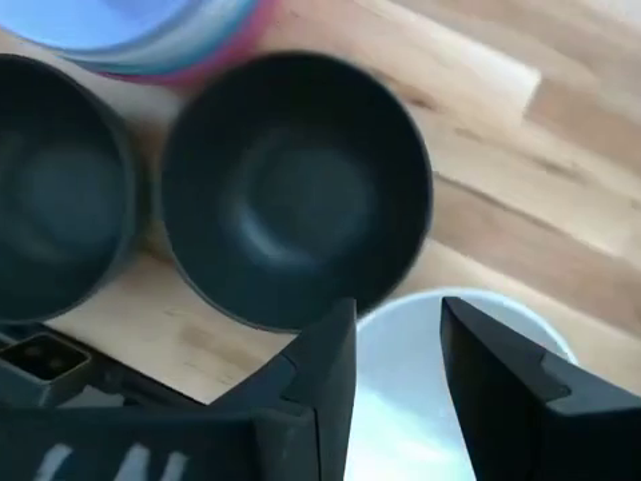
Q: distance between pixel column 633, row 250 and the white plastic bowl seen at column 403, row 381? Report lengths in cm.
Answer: about 18.2 cm
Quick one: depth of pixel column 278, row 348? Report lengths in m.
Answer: about 0.319 m
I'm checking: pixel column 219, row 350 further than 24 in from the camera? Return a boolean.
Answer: false
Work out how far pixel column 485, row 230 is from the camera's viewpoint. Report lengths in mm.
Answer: about 289 mm
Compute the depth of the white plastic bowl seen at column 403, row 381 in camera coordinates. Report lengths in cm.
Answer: about 30.5 cm
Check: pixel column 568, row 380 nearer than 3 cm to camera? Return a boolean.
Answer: false
